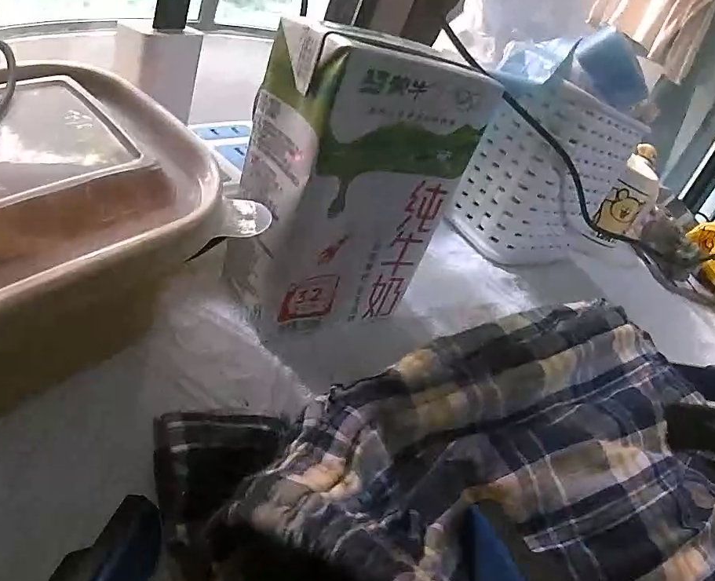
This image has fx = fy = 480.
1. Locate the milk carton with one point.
<356, 191>
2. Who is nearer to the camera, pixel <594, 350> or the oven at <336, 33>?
oven not visible
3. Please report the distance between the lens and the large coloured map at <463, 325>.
large coloured map not visible
